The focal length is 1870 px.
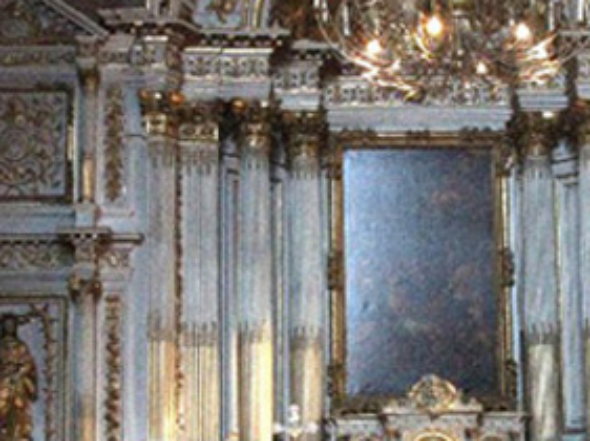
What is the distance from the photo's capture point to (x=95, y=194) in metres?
17.0

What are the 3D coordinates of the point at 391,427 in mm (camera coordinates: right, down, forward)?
(871, 1869, 16858)

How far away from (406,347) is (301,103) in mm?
2478

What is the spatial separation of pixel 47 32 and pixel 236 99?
5.95 feet

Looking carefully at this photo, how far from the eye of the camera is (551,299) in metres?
17.4

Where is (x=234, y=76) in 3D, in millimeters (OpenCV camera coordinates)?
(-553, -1313, 17189)

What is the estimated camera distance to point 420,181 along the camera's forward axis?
17796mm

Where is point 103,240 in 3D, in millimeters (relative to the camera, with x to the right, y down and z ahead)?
(-1695, 179, 16786)

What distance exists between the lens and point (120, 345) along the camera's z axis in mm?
16808

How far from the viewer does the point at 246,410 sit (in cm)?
1693

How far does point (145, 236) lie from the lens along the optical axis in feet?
55.5

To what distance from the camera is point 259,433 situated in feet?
55.4

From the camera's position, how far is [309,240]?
691 inches

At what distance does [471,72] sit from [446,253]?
18.3 feet

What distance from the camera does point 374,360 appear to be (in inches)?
688

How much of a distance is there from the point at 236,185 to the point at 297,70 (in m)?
1.23

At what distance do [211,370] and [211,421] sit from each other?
45 centimetres

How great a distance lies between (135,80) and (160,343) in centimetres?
240
